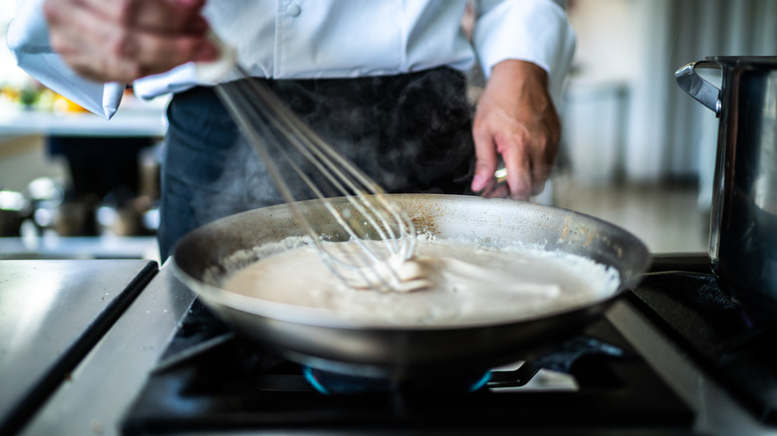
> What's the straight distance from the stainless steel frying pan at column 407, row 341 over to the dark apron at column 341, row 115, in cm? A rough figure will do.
About 40 centimeters apart.
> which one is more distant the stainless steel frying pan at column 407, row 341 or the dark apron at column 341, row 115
Farther: the dark apron
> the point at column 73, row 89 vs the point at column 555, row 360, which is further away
The point at column 73, row 89 is further.
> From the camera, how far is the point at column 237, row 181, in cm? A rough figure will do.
Estimated at 86 centimeters.
